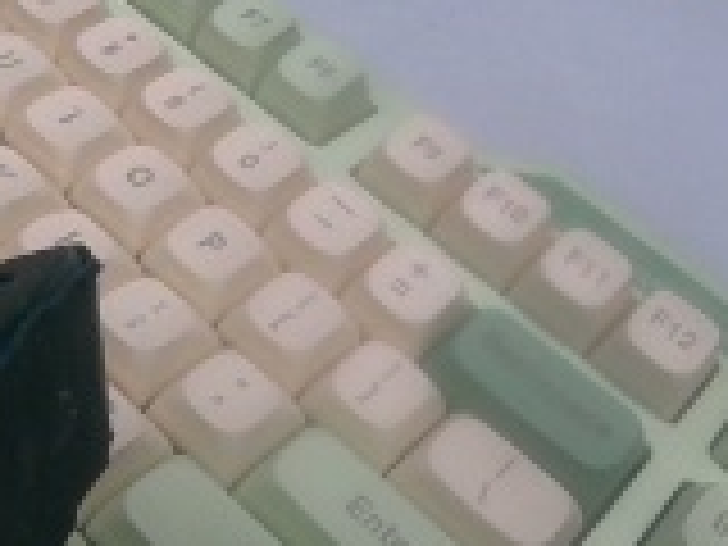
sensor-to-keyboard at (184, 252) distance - 6.5 inches
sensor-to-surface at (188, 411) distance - 5.7 inches
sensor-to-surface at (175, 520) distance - 5.2 inches
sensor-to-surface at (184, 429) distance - 5.7 inches
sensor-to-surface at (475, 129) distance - 10.4 inches
